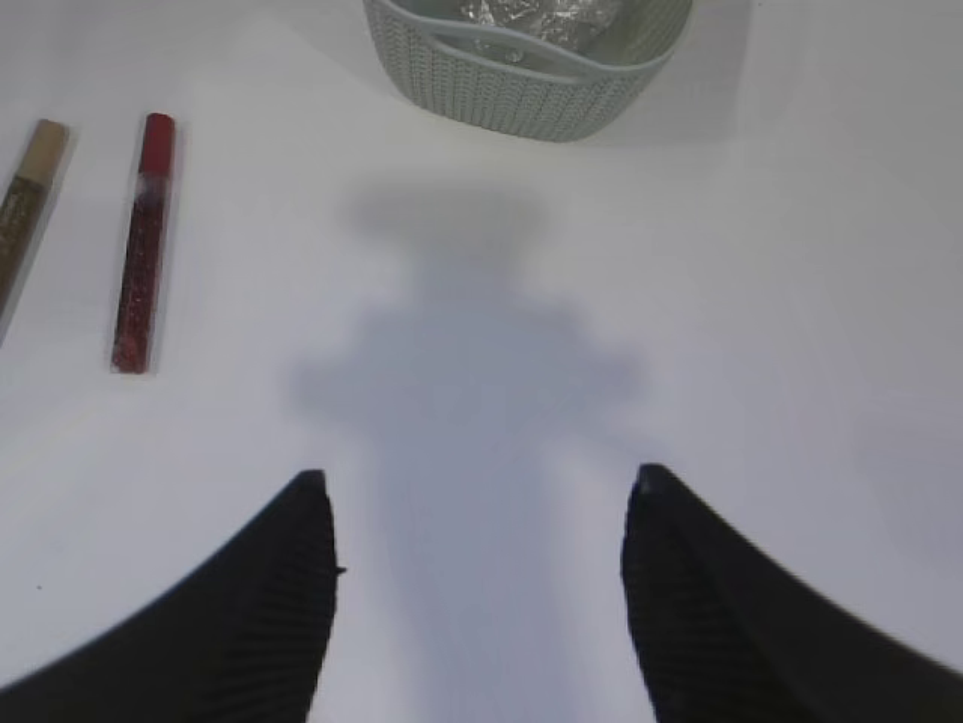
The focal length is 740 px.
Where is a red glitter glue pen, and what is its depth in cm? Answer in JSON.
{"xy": [145, 240], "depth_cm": 35.6}
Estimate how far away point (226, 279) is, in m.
0.36
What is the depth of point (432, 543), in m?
0.35
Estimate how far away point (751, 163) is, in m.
0.42
